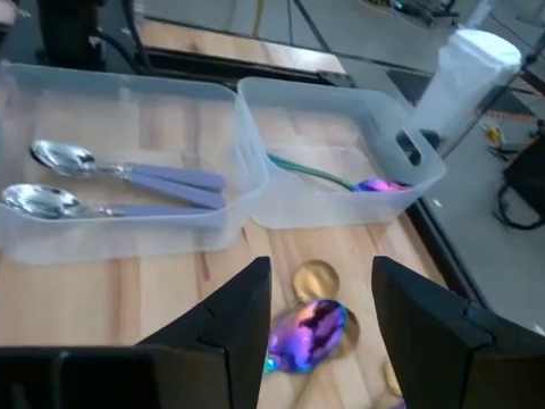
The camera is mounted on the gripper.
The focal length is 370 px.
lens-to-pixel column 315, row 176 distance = 0.43 m
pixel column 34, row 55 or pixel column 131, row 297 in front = pixel column 131, row 297
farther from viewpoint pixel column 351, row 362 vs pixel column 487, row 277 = pixel column 487, row 277
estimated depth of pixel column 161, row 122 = 0.41 m
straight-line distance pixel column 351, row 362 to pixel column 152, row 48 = 0.44 m
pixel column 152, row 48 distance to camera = 0.48 m
